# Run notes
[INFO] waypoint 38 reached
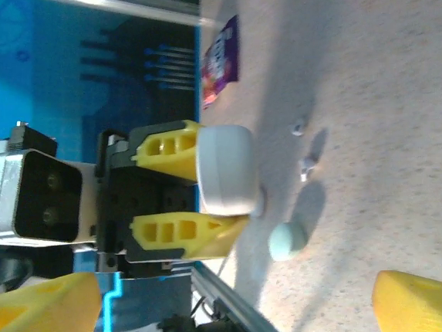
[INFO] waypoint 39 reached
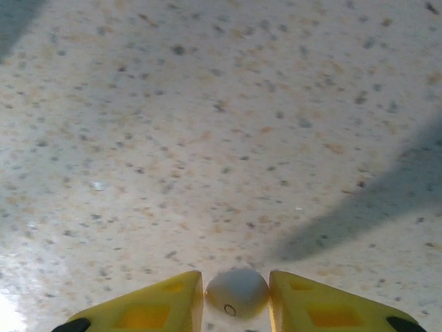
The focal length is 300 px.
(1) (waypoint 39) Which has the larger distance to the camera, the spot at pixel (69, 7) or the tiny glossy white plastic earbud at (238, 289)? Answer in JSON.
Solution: {"value": "spot at pixel (69, 7)"}
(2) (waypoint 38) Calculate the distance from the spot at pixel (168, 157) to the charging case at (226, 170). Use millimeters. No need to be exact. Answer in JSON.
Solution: {"value_mm": 53}
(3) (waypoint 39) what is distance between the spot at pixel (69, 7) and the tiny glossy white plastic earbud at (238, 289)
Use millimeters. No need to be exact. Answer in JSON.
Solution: {"value_mm": 116}
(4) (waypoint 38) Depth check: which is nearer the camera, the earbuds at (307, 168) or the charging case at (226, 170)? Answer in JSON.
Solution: {"value": "charging case"}
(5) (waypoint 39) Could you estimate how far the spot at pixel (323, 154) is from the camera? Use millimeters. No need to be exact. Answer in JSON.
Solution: {"value_mm": 99}
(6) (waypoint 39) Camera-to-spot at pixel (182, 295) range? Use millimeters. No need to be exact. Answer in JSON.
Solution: {"value_mm": 73}
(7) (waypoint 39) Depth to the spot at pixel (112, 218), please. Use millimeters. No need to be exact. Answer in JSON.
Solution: {"value_mm": 125}
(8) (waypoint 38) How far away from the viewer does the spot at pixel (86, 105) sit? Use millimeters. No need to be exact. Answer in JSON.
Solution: {"value_mm": 795}
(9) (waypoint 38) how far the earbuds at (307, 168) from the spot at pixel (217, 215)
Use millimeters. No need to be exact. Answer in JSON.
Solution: {"value_mm": 223}
